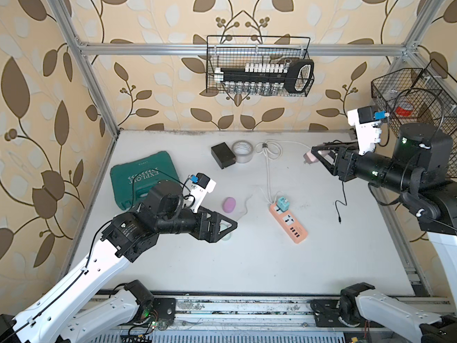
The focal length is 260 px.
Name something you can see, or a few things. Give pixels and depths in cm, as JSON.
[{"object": "white charging cable", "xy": [259, 195], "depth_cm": 99.8}, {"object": "black box", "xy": [225, 157], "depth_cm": 107.9}]
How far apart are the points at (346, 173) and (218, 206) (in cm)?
56.3
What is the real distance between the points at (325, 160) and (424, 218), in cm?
20.2
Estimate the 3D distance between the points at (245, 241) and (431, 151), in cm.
63.6
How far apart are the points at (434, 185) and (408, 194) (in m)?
0.049
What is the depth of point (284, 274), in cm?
82.6
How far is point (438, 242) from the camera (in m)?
0.392
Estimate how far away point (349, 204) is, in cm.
72.9
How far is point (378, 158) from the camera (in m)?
0.476
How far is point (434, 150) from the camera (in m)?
0.377
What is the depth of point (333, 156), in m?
0.579
